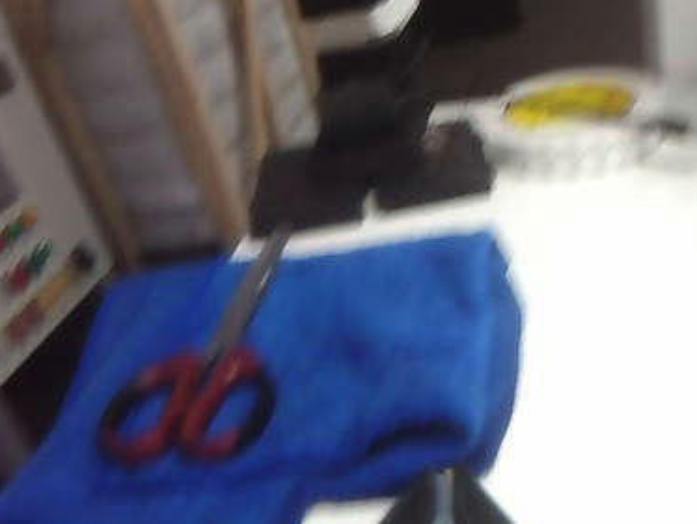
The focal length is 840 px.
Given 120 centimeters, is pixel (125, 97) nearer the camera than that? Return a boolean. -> False
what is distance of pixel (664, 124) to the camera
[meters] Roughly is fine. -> 0.49
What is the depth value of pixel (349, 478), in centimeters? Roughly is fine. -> 32
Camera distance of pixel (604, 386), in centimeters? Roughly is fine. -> 34
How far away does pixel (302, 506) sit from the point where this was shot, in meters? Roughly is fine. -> 0.32
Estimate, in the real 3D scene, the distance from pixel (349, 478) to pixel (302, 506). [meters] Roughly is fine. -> 0.02
